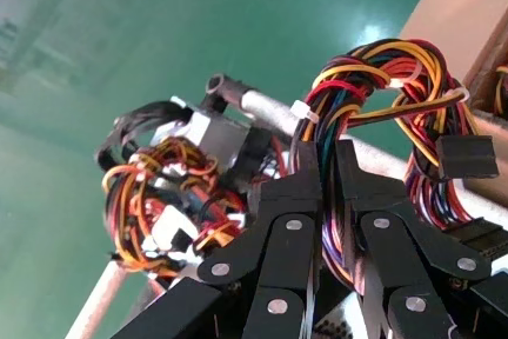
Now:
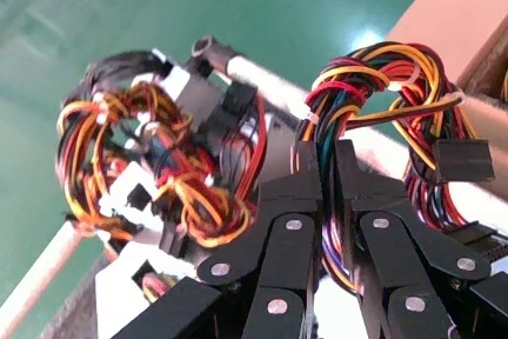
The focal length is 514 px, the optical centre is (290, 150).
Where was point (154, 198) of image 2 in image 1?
[195, 240]
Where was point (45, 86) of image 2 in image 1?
[61, 116]
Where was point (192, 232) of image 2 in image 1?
hidden
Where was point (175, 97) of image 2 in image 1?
[199, 142]
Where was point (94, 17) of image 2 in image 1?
[101, 45]
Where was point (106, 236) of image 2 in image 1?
[153, 274]
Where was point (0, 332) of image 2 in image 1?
out of view
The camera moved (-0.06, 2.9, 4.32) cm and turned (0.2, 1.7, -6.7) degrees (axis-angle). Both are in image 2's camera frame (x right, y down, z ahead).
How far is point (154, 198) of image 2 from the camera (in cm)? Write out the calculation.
Same point in image 1: (195, 240)
Lens distortion: small
Without the rotation = (195, 240) rotated by (-0.2, -1.7, 6.7) degrees = (169, 230)
Disparity in y = 230 − 198 = 32 px
Pixels from centre = 230 − 150 = 80 px
Depth = (focal length × move down − pixels from centre × move ahead) / disparity = (514 × 2.9 − 80 × 4.32) / 32 = (1490.6 − 345.6) / 32 = 1145 / 32 = 35.8 cm
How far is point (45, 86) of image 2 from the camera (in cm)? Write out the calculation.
Same point in image 1: (61, 116)
Lens distortion: small
Without the rotation = (61, 116) rotated by (-0.2, -1.7, 6.7) degrees = (48, 90)
Disparity in y = 90 − 86 = 4 px, too small to triangulate
Estimated depth ≈ 312.7 cm
